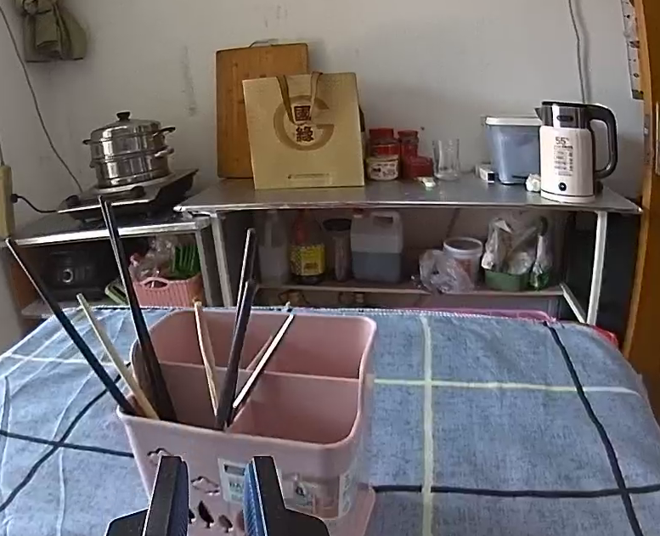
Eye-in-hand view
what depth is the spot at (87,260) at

1.54 m.

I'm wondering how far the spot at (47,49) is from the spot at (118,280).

0.92 m.

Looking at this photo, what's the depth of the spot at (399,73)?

1.59 m.

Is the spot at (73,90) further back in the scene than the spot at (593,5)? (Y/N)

Y.

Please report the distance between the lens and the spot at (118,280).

1.51 m.

